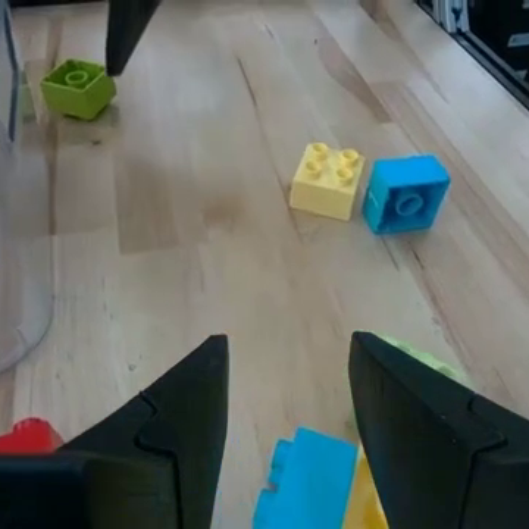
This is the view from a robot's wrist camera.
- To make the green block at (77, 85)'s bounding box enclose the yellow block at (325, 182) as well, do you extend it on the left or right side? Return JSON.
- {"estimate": "right"}
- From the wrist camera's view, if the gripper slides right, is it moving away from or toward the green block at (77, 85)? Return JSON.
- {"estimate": "away from"}
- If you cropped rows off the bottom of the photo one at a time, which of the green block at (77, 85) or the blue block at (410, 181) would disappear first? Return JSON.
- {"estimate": "the blue block"}
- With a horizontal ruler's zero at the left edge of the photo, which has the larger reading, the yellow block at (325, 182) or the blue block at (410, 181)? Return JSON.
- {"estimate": "the blue block"}
